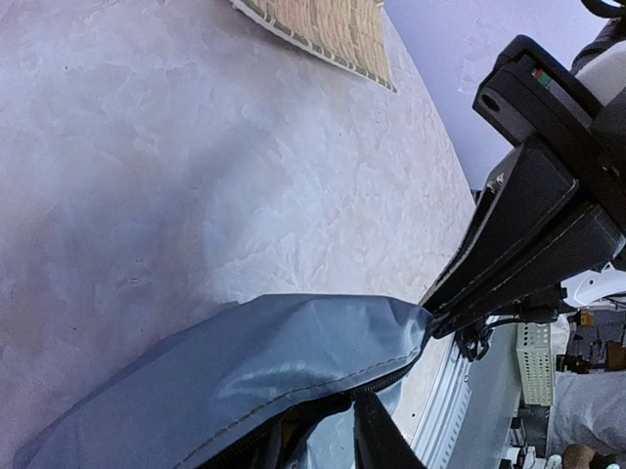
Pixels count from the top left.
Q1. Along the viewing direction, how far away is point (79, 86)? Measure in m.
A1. 0.130 metres

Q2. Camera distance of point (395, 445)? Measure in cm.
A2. 6.3 centimetres

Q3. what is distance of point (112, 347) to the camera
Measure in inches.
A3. 5.2 inches

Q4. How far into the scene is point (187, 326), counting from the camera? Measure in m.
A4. 0.162 metres

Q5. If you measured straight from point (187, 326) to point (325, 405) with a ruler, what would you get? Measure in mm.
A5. 100 millimetres

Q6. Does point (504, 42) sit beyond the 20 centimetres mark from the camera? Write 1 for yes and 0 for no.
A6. 1

